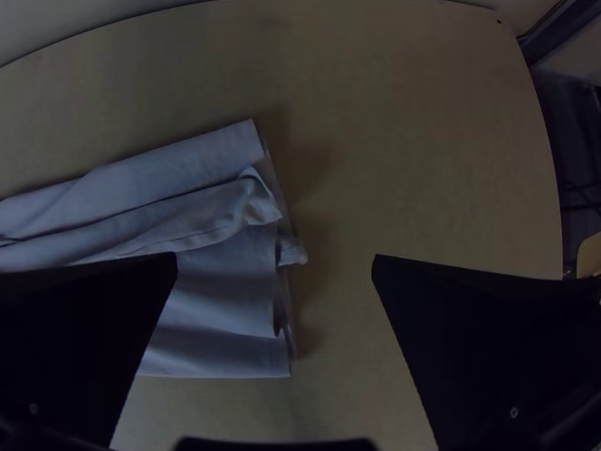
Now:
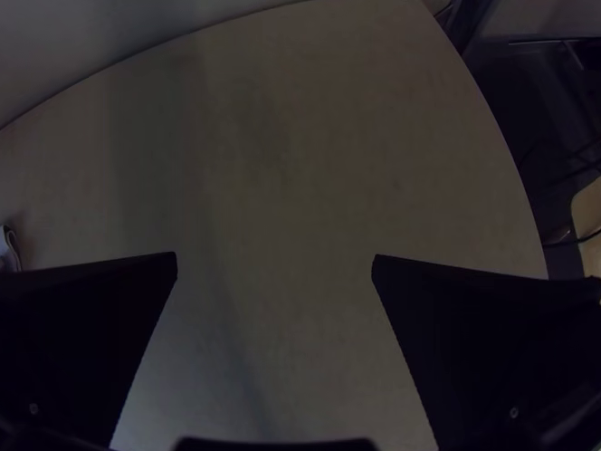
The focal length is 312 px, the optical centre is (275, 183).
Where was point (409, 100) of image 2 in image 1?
[493, 130]
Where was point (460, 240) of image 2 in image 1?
[507, 273]
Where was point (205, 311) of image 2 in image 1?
[268, 314]
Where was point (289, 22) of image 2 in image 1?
[392, 12]
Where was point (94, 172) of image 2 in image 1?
[145, 132]
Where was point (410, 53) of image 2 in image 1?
[499, 82]
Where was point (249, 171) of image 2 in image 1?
[340, 170]
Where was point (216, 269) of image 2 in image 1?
[289, 271]
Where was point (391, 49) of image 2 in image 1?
[484, 73]
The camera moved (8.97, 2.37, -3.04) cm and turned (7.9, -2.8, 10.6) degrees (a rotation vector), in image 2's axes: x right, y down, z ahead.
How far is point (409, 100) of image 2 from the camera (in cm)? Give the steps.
Same point in image 1: (493, 130)
Lens distortion: too large to triangulate
Depth by eye ≈ 28.4 cm
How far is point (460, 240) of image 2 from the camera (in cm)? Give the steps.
Same point in image 1: (507, 273)
Lens distortion: too large to triangulate
Depth by eye ≈ 24.4 cm
